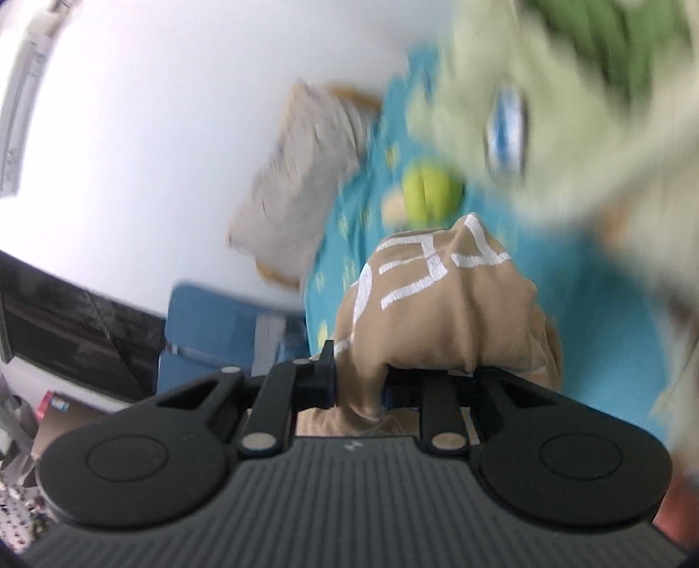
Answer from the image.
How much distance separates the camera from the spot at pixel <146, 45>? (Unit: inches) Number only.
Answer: 33.5
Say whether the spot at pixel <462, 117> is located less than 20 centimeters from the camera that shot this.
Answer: no
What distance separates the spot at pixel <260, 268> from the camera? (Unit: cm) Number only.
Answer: 130.7
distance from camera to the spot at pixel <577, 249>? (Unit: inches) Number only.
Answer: 12.4
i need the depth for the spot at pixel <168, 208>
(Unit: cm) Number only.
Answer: 119.4
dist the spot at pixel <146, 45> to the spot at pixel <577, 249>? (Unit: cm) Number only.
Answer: 150.4
